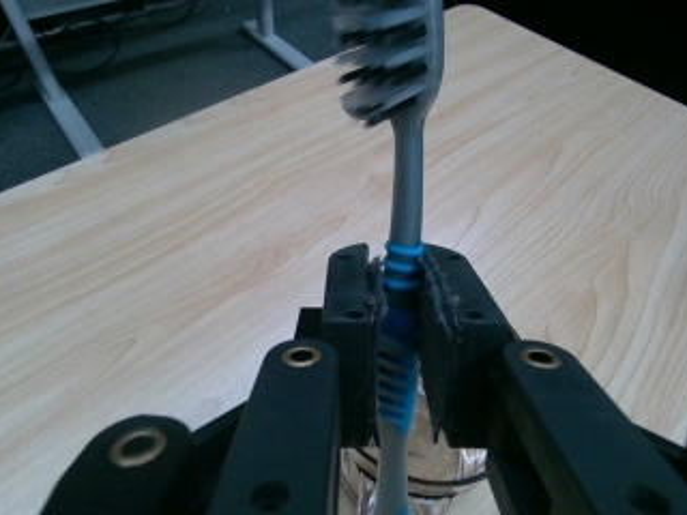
For this image, is the point at (x=505, y=455) less than 5 centimetres away from the camera? Write 1 for yes and 0 for no.
Answer:
0
hey which is further back, the point at (x=144, y=91) or the toothbrush at (x=406, y=243)
Answer:
The point at (x=144, y=91).
Is the point at (x=48, y=370) nearer to the point the photo was taken from than the point at (x=89, y=138)? Write 1 for yes and 0 for no.
Answer:
1
What distance is the point at (x=567, y=119) from the camera at? [cm]
Answer:
43.1 centimetres.
Judging from the image, how far is the toothbrush at (x=406, y=243) from the point at (x=144, y=91)? [cm]
Answer:
165.8 centimetres.
Kindly provide the distance between the point at (x=89, y=138) and the point at (x=54, y=395). [cm]
Answer:
128.7 centimetres.
How long would a straight line from the point at (x=48, y=370) to the point at (x=567, y=119) be? [cm]
Answer:
45.6 centimetres.
What's the camera depth reading for the point at (x=54, y=395)? [cm]
Answer:
25.5 centimetres.
